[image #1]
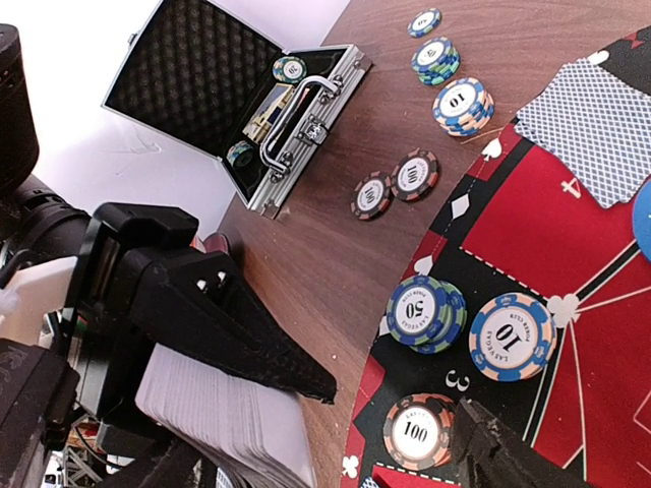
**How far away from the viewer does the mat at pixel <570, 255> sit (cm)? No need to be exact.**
~14 cm.

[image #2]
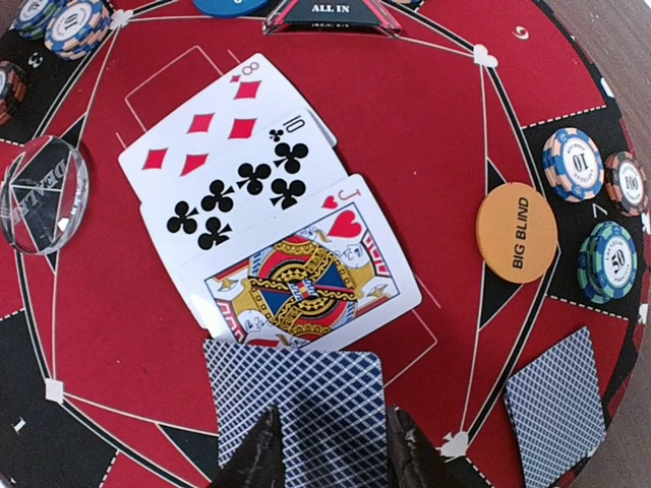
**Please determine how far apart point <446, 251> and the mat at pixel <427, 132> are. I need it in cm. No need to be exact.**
~6 cm.

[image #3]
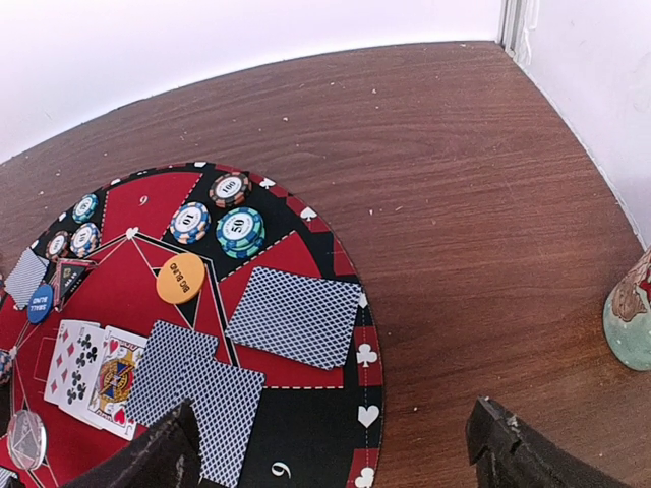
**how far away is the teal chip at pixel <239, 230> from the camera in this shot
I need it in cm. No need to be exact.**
~28 cm.

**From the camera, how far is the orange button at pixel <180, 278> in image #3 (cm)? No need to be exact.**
~27 cm.

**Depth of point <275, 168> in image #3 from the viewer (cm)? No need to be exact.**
~34 cm.

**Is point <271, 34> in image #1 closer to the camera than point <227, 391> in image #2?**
Nope.

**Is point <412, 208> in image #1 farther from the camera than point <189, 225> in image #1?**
Yep.

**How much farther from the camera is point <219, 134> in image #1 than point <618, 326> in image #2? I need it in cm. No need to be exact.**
34 cm.

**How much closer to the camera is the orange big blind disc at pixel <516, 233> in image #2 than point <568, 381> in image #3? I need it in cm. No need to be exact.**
4 cm.

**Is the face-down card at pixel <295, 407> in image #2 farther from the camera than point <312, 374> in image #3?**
Nope.

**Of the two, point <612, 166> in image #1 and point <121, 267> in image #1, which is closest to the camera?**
Point <121, 267> in image #1.

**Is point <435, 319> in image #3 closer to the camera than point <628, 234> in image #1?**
Nope.

